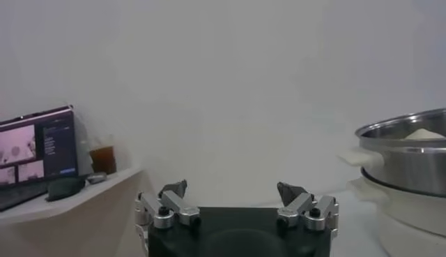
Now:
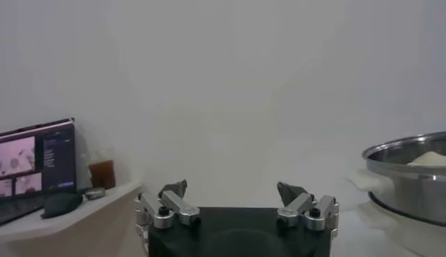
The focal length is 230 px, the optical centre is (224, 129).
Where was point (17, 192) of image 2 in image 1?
[20, 179]
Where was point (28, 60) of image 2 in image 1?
[23, 47]
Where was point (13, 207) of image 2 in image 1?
[17, 192]
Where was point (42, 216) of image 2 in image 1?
[47, 200]
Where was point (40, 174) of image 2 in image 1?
[41, 161]
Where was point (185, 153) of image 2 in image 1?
[184, 138]
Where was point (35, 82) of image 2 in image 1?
[31, 70]
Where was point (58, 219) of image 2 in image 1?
[63, 202]
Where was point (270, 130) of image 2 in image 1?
[267, 113]
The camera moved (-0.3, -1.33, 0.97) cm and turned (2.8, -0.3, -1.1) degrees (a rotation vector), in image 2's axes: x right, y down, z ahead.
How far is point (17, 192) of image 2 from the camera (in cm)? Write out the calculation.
Match in image 1: (20, 179)
Lens distortion: small
With the camera's turn undone = (20, 179) rotated by (-2.8, 0.3, 1.1) degrees = (19, 187)
Parallax in y = 187 - 192 = -5 px, too small to triangulate
Depth by eye ≈ 73.6 cm
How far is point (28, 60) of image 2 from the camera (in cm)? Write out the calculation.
Match in image 1: (23, 47)
Lens distortion: small
With the camera's turn undone = (23, 47) rotated by (-2.8, 0.3, 1.1) degrees = (30, 56)
Parallax in y = 56 - 60 = -4 px, too small to triangulate
Depth by eye ≈ 76.3 cm
